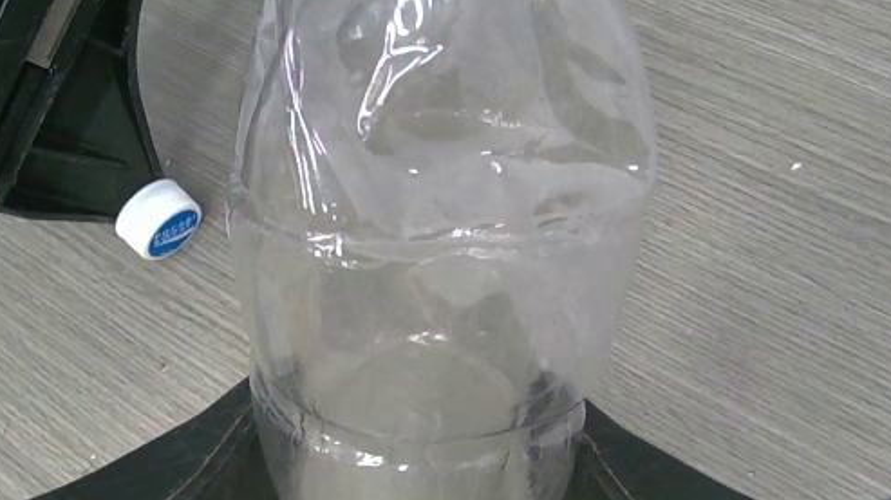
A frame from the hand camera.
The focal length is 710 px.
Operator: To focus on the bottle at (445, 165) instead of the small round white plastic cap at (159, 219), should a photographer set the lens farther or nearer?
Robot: Nearer.
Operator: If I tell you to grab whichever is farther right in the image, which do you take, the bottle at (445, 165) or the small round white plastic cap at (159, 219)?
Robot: The bottle.
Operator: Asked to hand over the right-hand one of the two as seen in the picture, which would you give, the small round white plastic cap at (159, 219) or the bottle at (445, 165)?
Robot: The bottle.
